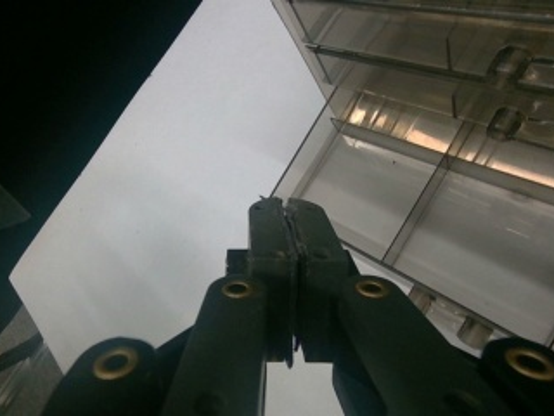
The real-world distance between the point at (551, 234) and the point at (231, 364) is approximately 181 mm.
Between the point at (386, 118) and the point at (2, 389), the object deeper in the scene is the point at (2, 389).
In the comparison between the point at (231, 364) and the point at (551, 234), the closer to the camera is the point at (231, 364).
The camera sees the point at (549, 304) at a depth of 170 mm.
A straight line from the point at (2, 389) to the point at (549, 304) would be 1461 mm long.
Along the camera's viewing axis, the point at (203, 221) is 274 mm out.
